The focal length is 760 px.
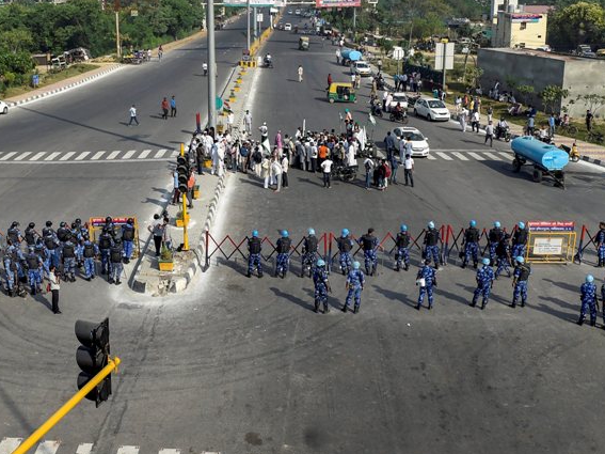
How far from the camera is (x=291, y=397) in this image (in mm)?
14266

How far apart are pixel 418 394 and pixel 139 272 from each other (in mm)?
8708

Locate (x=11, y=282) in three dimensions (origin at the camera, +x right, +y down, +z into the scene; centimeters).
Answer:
(-738, 141, 1883)

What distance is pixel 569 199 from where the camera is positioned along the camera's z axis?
29595 millimetres

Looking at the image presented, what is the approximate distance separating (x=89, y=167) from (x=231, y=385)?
22.0 m

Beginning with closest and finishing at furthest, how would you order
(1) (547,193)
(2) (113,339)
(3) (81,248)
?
(2) (113,339) < (3) (81,248) < (1) (547,193)

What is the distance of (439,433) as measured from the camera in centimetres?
1329

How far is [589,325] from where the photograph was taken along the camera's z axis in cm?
1828

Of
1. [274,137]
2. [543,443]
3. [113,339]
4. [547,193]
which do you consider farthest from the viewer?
[274,137]

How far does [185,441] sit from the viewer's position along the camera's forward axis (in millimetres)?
12739

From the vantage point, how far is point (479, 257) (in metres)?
22.5

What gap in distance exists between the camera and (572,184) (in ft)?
106

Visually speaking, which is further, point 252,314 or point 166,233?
point 166,233

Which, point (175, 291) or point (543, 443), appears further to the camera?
point (175, 291)

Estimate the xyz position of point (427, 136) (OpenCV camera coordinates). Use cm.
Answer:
(693, -508, 4316)

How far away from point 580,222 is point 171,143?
21499mm

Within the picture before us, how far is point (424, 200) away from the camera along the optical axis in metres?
28.8

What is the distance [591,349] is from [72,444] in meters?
11.0

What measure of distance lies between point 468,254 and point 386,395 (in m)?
8.72

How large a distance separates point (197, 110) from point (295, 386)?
123ft

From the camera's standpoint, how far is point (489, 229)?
992 inches

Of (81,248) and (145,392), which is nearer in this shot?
(145,392)

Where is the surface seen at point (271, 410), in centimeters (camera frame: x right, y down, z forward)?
(-57, 331, 1379)
